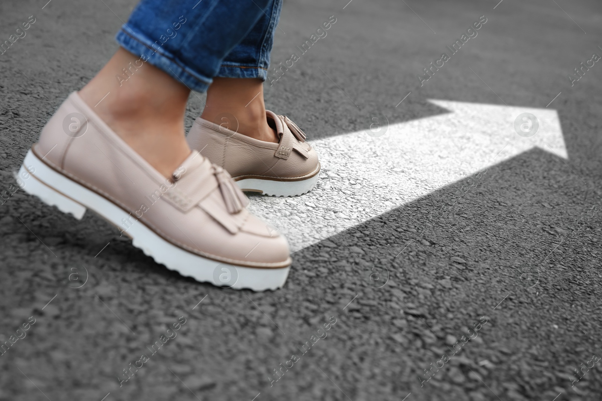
how big is the white rubber sole @ (138, 232) lengthwise
In inches, please. Reply in plain English.

Maybe 9.5 inches.

Estimate the shoe leather upper @ (158, 197)'s real width, not how big it looks in the image. In inches, please. Reply in plain English.

Probably around 3.5 inches.

Could you check which is nearer to the camera, the white rubber sole @ (138, 232) or the white arrow marking @ (403, 165)? Reply in plain English.

The white rubber sole, it seems.

Need depth of the shoe leather upper @ (158, 197) from the camera. In inches, please. Reply in plain English.

That's 22.8 inches.

